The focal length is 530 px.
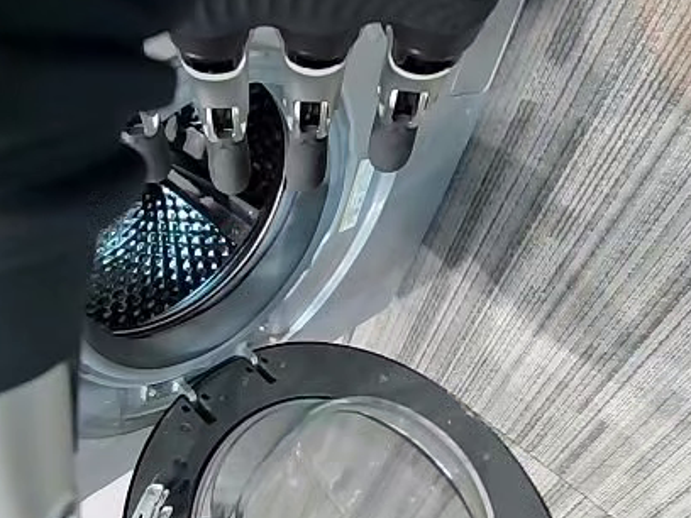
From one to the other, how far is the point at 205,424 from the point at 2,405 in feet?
1.630

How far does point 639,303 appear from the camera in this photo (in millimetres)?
653

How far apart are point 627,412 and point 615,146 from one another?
12.74 inches

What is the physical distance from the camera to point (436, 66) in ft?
0.468

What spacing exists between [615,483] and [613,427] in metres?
0.085

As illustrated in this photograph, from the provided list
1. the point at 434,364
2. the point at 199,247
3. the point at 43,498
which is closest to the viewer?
the point at 43,498

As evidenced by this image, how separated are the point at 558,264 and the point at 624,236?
0.079 meters

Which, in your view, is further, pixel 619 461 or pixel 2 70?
pixel 619 461

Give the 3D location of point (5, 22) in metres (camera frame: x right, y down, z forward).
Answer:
(-0.029, -0.020, 0.044)

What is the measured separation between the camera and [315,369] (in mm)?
572

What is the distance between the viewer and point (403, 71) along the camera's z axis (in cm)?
14.5

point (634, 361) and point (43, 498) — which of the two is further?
point (634, 361)

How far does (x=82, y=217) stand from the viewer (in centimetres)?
5.8

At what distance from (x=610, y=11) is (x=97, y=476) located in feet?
2.264

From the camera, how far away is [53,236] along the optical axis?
2.19 inches

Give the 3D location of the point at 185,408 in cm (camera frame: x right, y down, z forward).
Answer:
(-16.5, 15.5, 52.8)

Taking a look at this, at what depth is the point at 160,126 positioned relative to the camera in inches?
6.15

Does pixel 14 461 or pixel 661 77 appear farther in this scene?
pixel 661 77

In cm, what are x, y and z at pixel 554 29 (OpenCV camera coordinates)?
(21.6, -24.0, 61.8)

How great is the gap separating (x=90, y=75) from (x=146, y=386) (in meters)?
0.491

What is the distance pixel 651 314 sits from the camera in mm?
649

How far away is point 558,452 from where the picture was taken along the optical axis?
0.774 meters

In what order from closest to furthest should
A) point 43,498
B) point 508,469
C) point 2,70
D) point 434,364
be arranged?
1. point 2,70
2. point 43,498
3. point 508,469
4. point 434,364
